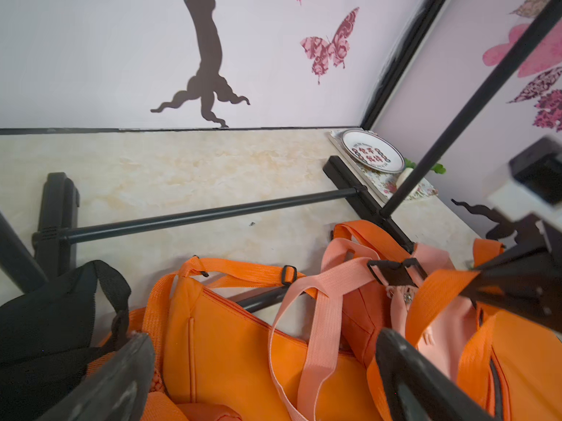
left/right shift for the orange bag @ (519, 397) - Right 29 cm
the orange bag @ (519, 397) z-depth - 28 cm
